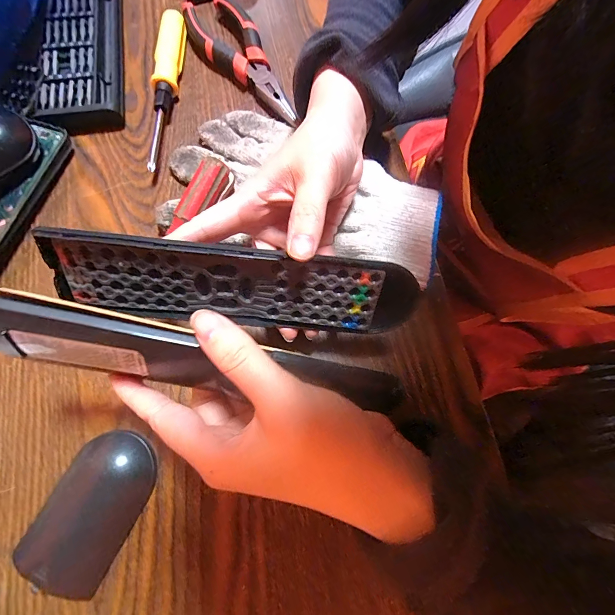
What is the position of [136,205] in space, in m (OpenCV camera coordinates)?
(-0.129, -0.077, 0.245)

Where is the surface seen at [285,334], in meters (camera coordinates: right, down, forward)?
(-0.013, 0.016, 0.200)

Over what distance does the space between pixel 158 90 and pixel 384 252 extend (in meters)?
0.220

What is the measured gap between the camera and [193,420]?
15.0cm

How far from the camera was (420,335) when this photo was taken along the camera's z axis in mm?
229

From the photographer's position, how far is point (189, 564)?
0.183 meters

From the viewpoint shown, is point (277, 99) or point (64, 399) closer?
point (64, 399)

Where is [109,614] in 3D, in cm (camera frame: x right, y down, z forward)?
(-10.5, 16.3, 17.5)

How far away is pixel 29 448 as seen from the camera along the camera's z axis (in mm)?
194

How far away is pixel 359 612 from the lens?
180 mm

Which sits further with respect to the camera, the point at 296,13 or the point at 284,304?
the point at 296,13

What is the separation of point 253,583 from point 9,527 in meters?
0.139

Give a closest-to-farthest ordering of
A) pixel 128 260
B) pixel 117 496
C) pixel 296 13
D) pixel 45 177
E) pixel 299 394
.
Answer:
1. pixel 299 394
2. pixel 128 260
3. pixel 117 496
4. pixel 45 177
5. pixel 296 13

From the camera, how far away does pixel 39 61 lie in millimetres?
258

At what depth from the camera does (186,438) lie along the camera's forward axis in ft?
0.472

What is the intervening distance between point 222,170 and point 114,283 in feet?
0.343

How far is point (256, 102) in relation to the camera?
0.909 ft

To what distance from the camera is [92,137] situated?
0.258 meters

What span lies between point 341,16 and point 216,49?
0.357ft

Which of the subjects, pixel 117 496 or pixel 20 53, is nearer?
pixel 117 496

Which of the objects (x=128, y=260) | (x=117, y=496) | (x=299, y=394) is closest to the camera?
(x=299, y=394)

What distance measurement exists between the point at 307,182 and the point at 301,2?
269 mm

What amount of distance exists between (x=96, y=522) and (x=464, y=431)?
22.1cm
